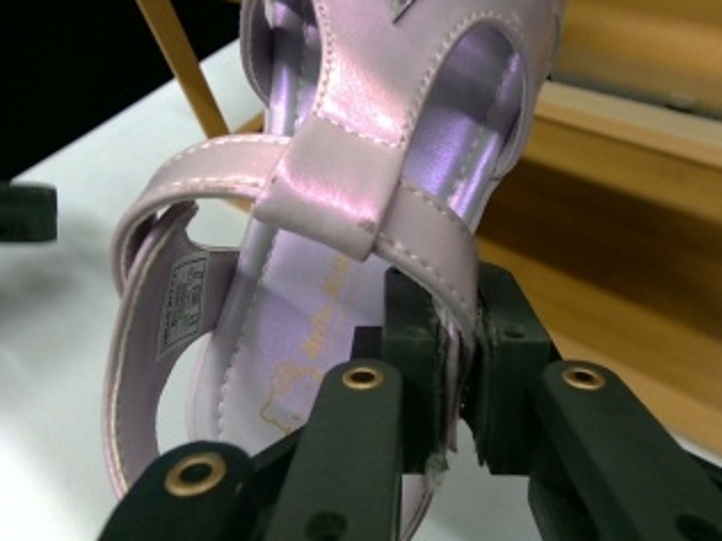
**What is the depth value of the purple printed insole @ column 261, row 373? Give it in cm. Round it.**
Approximately 15 cm

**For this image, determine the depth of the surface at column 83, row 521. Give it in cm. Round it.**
Approximately 28 cm

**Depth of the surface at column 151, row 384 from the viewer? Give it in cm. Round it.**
Approximately 12 cm

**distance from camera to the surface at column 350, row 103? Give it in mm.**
Approximately 80 mm

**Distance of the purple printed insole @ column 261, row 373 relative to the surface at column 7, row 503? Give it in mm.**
Approximately 241 mm

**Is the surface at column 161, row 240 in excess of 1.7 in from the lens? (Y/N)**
Y

